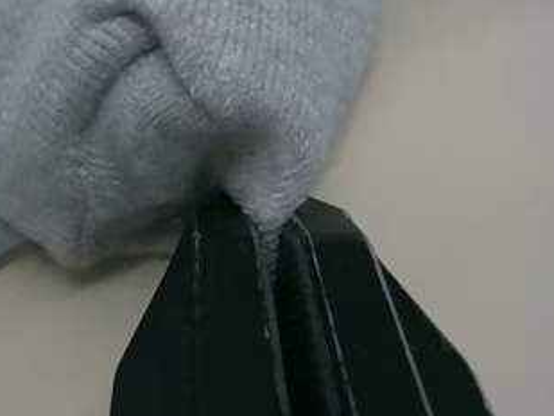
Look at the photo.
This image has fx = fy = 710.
Tell me the distance from the viewpoint to the surface at x=309, y=122. -> 8.3 cm
What's the z-distance of the surface at x=33, y=203 from the camera? -> 8.8 cm
What's the z-distance of the surface at x=76, y=260 from the camera? -> 9.3 cm
Can you measure the surface at x=149, y=160 to the surface at x=309, y=122? -> 1.9 cm
